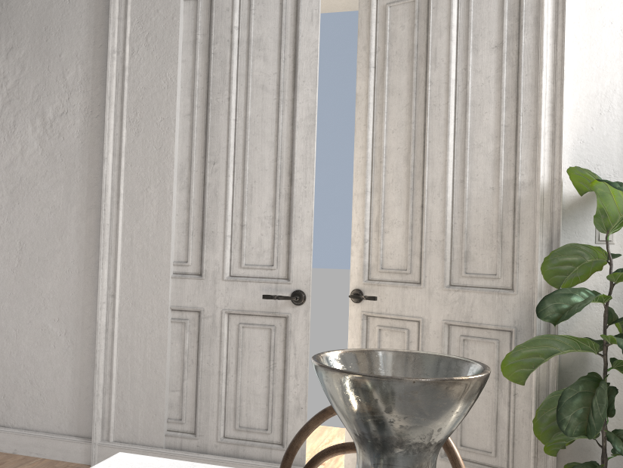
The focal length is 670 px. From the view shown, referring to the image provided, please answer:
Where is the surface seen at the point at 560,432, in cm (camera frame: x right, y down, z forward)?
(108, 86, 295)

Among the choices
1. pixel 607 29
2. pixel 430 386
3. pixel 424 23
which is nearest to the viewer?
pixel 430 386

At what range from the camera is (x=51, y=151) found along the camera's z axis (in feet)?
12.6

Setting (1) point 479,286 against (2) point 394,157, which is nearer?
(1) point 479,286

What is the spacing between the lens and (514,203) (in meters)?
3.25

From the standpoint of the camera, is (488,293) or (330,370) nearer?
(330,370)

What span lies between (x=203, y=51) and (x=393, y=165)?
3.98 ft

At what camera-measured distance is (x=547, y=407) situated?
9.63 feet

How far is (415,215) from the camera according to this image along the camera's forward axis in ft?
11.7

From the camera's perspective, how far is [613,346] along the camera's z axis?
10.0ft

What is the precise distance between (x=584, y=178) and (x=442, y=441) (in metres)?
2.80

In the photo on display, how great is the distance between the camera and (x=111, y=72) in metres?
3.71

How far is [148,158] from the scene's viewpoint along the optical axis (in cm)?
367

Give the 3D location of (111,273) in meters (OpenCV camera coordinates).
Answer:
(-1.12, 0.22, 3.70)

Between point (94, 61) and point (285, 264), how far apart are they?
1.61 meters

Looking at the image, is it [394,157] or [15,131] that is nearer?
[394,157]

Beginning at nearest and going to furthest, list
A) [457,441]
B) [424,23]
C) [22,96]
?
1. [457,441]
2. [424,23]
3. [22,96]

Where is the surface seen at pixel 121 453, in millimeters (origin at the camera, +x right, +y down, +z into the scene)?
(-411, 475, 1438)

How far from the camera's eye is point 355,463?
3718 millimetres

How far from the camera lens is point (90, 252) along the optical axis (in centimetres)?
374

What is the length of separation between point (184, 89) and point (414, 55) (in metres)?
1.26

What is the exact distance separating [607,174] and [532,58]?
2.11 ft

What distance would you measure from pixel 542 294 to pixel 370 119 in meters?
1.33
